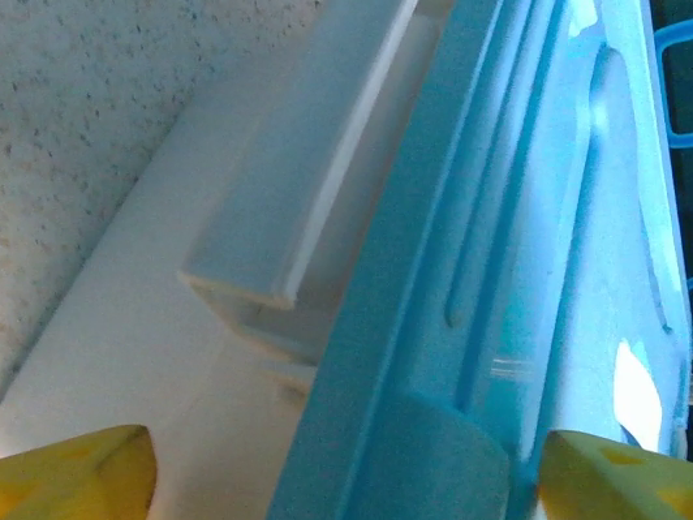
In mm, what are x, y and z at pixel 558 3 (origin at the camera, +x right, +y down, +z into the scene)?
(47, -57, 114)

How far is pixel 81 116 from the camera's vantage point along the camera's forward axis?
0.660 ft

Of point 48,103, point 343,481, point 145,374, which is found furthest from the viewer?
point 48,103

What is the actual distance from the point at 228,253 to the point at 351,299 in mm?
23

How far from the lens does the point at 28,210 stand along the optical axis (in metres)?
0.186

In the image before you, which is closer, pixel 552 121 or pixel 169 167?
pixel 552 121

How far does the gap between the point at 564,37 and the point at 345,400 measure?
0.318 ft

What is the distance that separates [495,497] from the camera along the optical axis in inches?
2.92

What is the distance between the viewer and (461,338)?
0.256 ft

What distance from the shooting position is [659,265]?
22.4 cm

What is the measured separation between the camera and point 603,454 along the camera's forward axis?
0.256 ft

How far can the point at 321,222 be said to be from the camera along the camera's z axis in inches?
3.21

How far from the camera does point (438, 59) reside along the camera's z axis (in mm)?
92

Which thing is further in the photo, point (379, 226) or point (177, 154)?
point (177, 154)

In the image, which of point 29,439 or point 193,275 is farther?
point 29,439

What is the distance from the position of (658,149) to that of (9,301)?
252mm

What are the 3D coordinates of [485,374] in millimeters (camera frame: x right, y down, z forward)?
(22, 18, 80)

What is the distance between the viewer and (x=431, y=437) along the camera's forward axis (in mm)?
66

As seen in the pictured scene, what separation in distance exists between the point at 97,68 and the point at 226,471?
0.606 ft

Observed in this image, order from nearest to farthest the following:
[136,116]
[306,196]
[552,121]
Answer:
[306,196] → [552,121] → [136,116]

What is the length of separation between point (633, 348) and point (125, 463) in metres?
0.162

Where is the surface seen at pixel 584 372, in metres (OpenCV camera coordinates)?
(0.055, 0.026, 0.118)

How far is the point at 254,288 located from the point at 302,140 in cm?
2.8
